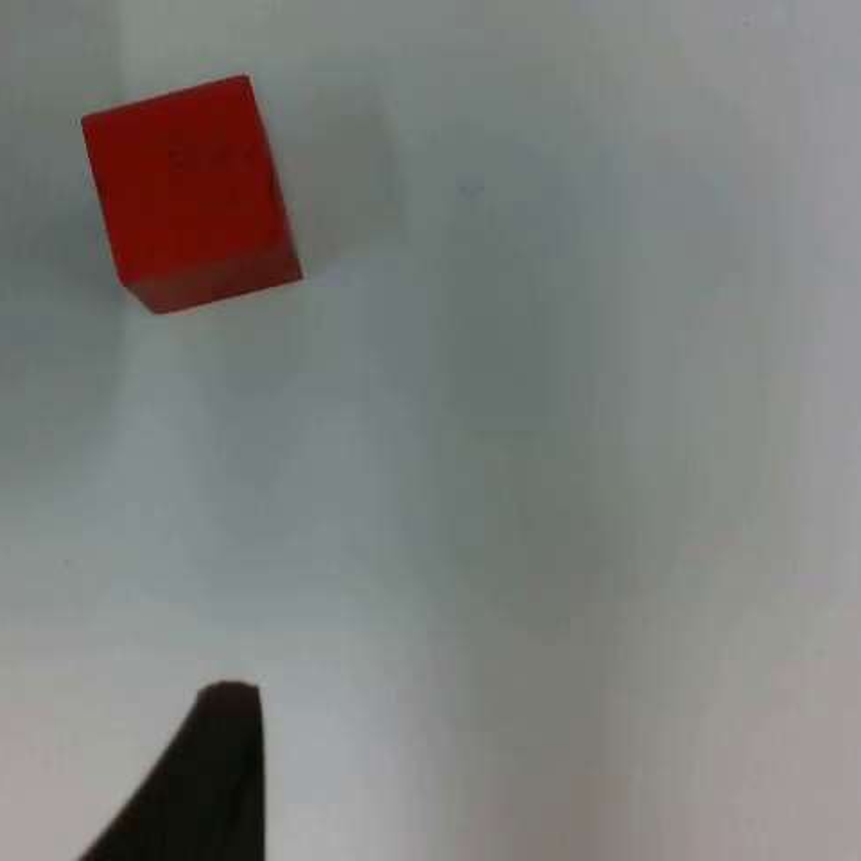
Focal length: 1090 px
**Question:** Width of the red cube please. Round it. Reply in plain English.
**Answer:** roughly 5 centimeters

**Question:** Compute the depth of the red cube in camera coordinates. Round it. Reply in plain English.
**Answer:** Close to 30 centimeters.

